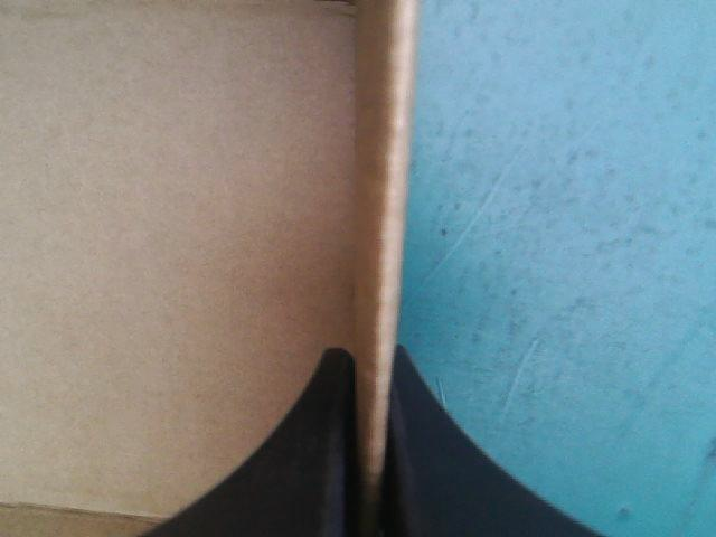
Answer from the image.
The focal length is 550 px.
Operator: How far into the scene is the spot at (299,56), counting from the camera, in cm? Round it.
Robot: 16 centimeters
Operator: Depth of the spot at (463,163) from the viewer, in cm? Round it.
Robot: 18 centimeters
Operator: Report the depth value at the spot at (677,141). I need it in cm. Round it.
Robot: 18 centimeters
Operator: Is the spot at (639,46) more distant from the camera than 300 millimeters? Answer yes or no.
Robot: no
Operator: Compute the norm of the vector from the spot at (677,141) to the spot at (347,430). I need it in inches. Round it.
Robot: 6 inches
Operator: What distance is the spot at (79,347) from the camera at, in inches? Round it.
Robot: 7 inches
